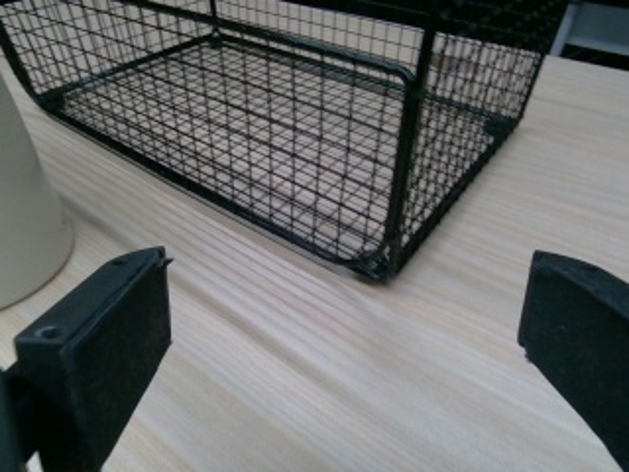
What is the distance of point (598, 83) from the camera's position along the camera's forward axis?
38.8cm

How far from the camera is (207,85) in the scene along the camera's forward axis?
370 millimetres

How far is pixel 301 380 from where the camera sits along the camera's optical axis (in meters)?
0.169

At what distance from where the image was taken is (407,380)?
17.0 cm

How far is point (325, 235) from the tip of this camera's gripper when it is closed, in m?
0.117

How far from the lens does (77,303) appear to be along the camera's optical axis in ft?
0.226

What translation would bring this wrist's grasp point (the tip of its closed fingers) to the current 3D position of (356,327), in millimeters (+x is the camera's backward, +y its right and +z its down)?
(-76, 13, 34)

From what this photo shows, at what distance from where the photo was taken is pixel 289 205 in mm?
250

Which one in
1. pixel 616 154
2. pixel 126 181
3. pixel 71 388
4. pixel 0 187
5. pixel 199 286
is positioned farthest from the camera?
pixel 616 154

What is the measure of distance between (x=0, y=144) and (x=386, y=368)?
0.177 metres

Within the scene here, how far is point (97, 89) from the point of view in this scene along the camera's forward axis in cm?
36.2

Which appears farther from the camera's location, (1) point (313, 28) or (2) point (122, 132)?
(1) point (313, 28)

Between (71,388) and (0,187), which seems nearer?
(71,388)

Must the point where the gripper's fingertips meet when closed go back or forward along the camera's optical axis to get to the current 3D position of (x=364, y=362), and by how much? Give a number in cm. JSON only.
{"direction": "forward", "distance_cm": 6.3}

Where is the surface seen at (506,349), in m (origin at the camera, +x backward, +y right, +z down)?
(-0.182, 0.080, 0.048)

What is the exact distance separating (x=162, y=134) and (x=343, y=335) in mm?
209

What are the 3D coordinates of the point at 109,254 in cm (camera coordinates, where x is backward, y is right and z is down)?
(-21.8, -10.7, 1.0)

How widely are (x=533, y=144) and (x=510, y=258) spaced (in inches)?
5.04

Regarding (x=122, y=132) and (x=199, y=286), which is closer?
(x=199, y=286)

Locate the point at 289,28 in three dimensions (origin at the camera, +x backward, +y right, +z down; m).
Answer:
(-0.491, -0.029, -0.239)

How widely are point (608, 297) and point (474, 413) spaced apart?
10.6 cm

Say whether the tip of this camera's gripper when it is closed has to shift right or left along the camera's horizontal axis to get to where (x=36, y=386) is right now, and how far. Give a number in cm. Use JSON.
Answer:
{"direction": "left", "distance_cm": 4.5}

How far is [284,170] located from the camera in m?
0.276

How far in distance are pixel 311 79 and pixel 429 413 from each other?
1.007ft

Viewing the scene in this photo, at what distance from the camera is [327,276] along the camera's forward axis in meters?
0.210

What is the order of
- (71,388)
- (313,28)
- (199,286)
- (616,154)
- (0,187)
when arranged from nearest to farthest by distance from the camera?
(71,388) < (0,187) < (199,286) < (616,154) < (313,28)

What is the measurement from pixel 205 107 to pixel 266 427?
26.4 cm
